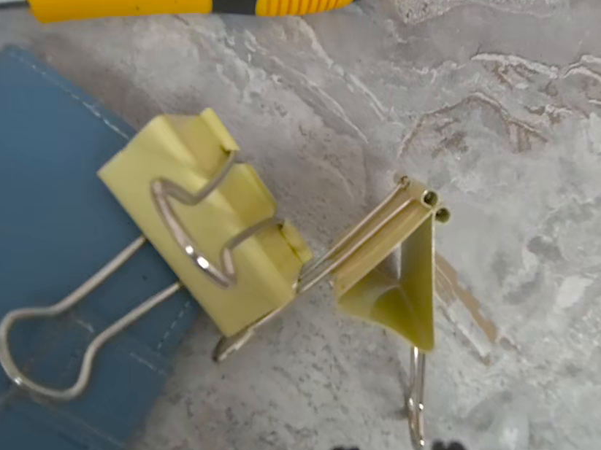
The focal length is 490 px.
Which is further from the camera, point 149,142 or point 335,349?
point 335,349

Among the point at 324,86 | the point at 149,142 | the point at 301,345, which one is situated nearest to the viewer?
the point at 149,142

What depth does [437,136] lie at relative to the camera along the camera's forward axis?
171mm

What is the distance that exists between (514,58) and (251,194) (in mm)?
127

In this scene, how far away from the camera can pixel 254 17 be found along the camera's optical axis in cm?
16.9

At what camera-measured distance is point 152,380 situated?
127mm

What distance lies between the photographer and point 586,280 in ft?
0.55

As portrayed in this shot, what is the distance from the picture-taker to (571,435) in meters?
0.15

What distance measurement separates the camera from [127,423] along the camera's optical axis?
124 mm

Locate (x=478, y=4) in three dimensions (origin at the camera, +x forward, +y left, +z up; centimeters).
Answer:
(18.9, -7.4, 8.6)

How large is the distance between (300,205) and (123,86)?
62 millimetres

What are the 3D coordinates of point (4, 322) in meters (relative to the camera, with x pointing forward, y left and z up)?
(0.120, 0.060, -0.018)

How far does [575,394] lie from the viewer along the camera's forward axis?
6.19 inches

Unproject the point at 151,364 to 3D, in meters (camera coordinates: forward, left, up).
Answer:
(0.128, 0.033, -0.030)

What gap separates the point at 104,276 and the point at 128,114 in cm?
5.0

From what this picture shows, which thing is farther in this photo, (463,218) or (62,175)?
(463,218)

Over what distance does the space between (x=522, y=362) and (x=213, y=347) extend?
98 mm

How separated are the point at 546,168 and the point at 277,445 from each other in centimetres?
13.0

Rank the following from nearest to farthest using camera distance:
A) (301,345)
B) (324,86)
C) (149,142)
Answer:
(149,142), (301,345), (324,86)

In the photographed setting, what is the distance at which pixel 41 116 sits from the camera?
13.3 centimetres

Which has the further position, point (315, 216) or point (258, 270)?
point (315, 216)

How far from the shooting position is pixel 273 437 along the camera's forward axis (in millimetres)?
141

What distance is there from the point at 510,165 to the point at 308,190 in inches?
3.08
